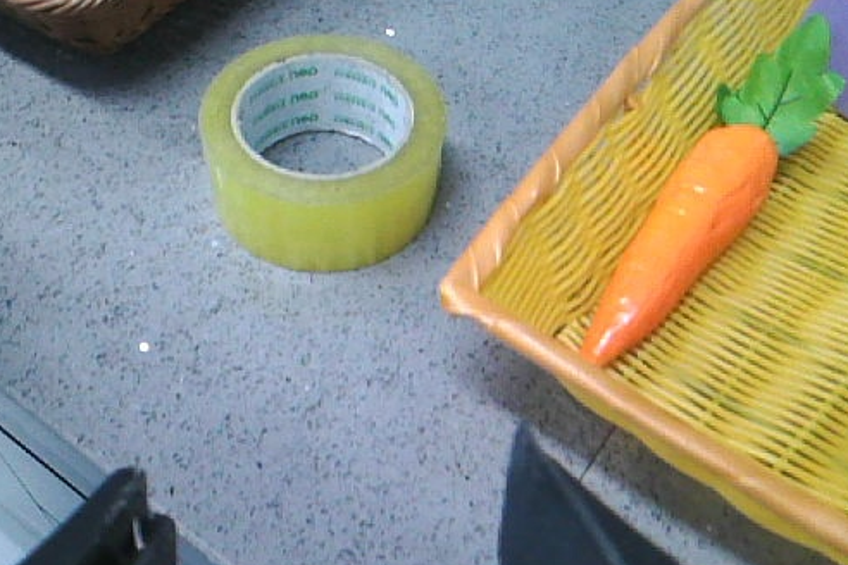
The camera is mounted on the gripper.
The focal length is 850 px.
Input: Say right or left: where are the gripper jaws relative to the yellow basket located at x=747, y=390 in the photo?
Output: left
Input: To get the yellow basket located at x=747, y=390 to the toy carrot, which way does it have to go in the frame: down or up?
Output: up
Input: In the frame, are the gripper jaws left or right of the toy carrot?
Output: left
